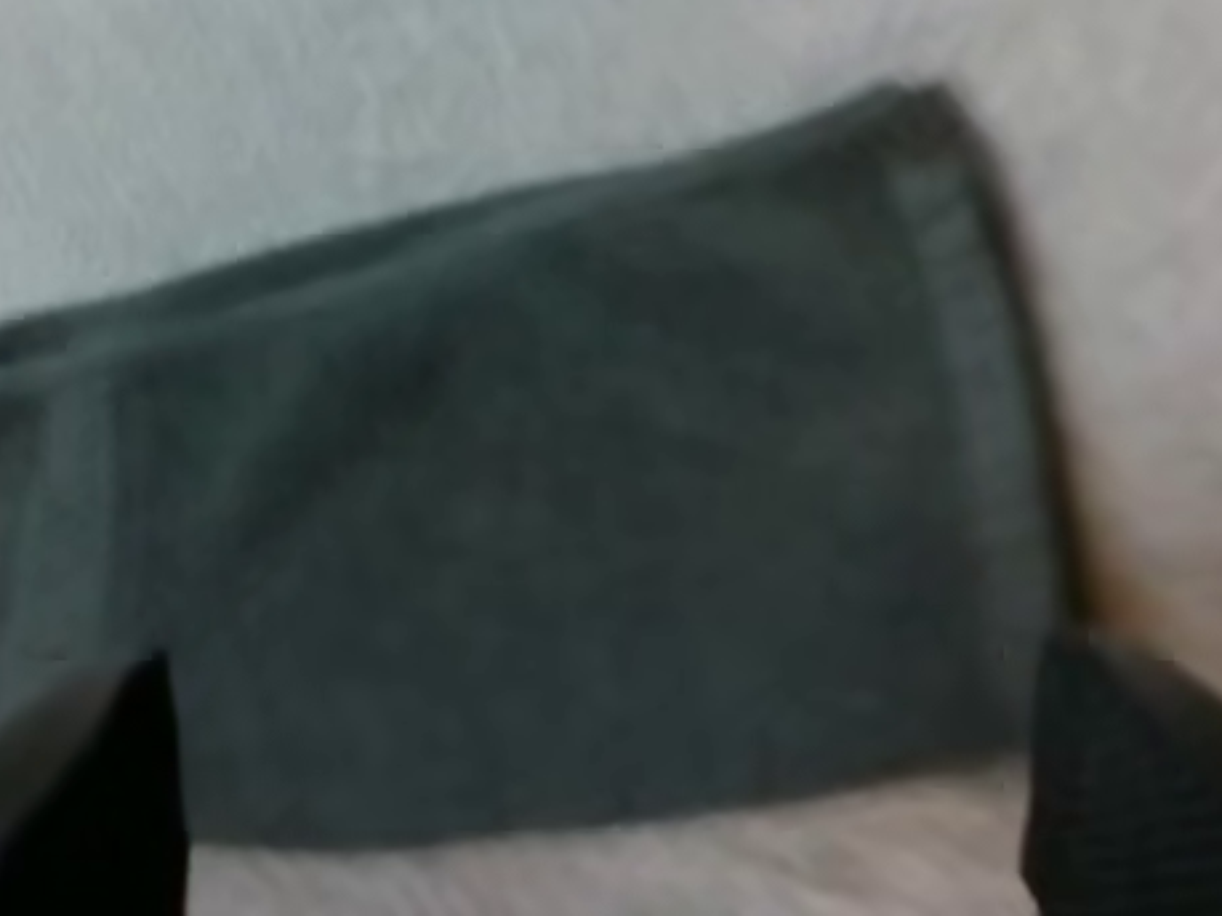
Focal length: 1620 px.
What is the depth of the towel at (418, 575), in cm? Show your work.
Real size ≈ 14.6 cm
Edge pixels: (344, 232), (476, 838)
Apparent size = √((476 − 344)² + (838 − 232)²) = 620 px
Depth = focal length × real size ÷ apparent size = 1620 × 14.6 ÷ 620 = 38.1 cm
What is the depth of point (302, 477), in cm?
38.7
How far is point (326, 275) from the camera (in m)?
0.40
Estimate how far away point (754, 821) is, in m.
0.33
